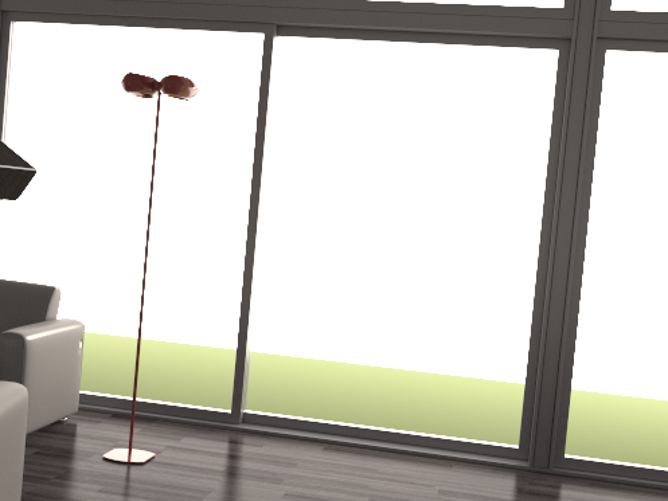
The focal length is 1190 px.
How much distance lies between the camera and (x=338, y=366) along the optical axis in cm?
954

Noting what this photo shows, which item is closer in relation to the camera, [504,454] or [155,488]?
[155,488]

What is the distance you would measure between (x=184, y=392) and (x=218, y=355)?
196cm

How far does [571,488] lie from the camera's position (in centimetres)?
593

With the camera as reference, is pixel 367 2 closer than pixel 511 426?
Yes

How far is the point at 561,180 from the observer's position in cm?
618

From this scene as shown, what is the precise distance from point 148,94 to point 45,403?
162 cm

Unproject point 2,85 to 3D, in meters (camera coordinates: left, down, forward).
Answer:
(1.91, -0.95, 6.70)

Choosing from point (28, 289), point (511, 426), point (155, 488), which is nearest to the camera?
point (155, 488)

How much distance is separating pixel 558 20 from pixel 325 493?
8.81 feet

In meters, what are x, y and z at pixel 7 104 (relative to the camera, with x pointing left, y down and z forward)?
(1.89, -0.85, 6.74)

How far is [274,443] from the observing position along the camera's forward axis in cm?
622

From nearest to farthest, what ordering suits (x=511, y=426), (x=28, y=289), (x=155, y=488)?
(x=155, y=488)
(x=28, y=289)
(x=511, y=426)

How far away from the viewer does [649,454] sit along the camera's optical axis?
706 cm

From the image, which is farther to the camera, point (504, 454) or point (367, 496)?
point (504, 454)

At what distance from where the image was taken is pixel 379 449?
20.8 ft

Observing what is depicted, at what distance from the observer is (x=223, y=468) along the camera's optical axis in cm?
553

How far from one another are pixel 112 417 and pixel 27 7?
7.75 feet

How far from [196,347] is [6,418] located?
19.8ft

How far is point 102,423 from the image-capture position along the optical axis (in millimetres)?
6258

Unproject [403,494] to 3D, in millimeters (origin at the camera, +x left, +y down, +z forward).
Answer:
(-308, 1097, 5397)

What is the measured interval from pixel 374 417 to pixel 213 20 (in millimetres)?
2593

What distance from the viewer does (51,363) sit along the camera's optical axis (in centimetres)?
584
